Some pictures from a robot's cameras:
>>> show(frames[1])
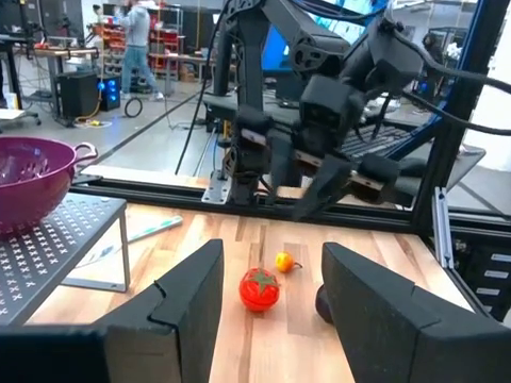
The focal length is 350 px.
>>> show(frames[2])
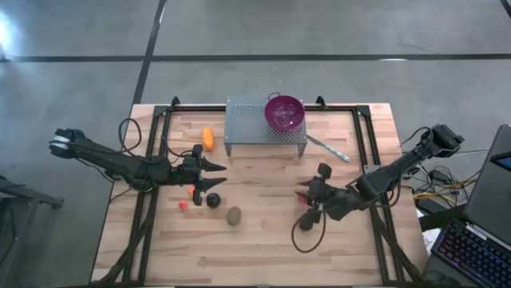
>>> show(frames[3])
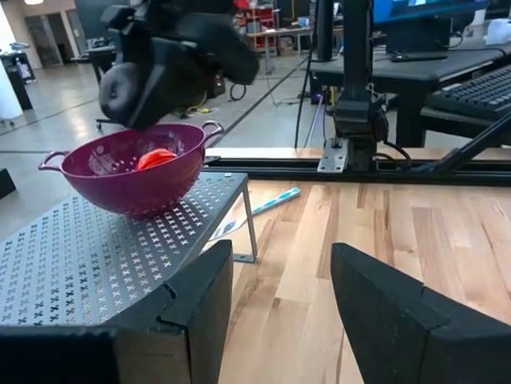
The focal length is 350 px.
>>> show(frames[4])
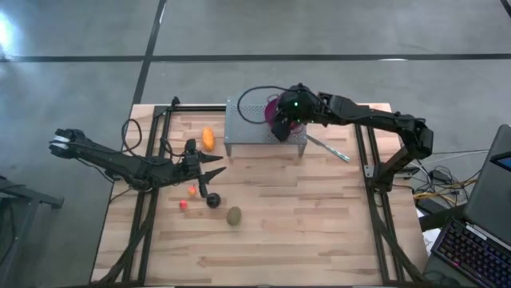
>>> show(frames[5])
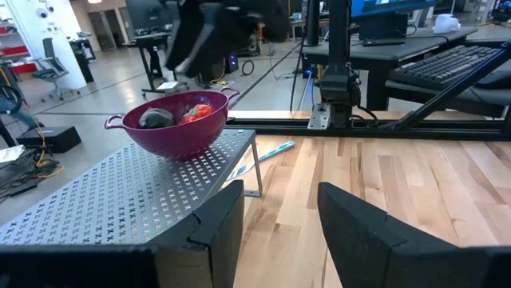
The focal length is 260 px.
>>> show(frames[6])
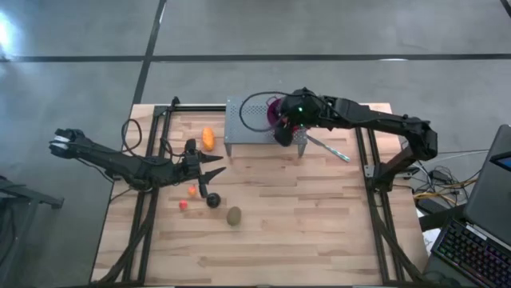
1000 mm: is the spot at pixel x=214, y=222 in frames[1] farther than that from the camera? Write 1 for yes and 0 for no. 0
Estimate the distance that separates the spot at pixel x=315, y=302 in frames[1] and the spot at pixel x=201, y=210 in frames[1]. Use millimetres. 328 mm
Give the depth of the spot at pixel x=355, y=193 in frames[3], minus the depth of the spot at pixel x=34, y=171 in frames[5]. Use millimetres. -1916 mm
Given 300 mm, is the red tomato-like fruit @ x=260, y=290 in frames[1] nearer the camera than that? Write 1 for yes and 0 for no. 0
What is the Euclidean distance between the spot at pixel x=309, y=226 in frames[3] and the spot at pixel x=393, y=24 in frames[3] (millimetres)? 770 mm
